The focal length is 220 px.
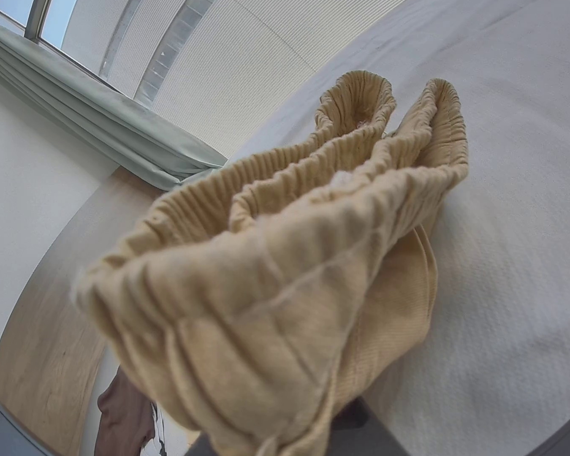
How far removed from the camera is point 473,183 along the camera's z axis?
0.099 meters

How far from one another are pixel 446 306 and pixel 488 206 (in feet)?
0.189

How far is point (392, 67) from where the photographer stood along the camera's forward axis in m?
0.254

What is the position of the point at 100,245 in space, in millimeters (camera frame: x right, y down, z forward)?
(-804, 72, 783)

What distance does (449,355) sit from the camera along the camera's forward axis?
0.234ft

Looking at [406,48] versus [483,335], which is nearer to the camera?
[483,335]

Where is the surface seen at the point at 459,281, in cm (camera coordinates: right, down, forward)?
(8.3, 2.5, 8.4)

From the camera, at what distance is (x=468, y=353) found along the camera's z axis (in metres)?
0.065

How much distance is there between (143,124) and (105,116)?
0.710ft

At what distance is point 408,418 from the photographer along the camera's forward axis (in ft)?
0.220

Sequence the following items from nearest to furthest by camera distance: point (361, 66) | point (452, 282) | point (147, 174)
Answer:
point (452, 282) → point (361, 66) → point (147, 174)

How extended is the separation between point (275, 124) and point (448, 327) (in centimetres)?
70.2

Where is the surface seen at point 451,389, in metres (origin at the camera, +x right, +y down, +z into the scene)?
(0.068, 0.067, 0.062)

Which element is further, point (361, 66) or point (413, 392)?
point (361, 66)

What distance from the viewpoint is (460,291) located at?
0.082m

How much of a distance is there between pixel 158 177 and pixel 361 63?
104.2 cm

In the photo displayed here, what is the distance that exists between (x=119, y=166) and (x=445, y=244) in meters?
1.395

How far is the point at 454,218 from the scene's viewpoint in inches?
3.96

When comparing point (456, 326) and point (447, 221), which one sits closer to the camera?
point (456, 326)

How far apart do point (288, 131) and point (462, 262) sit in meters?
0.453

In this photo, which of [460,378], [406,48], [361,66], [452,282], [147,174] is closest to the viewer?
[460,378]

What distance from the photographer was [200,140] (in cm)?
105.9

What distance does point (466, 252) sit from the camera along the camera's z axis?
8.8cm
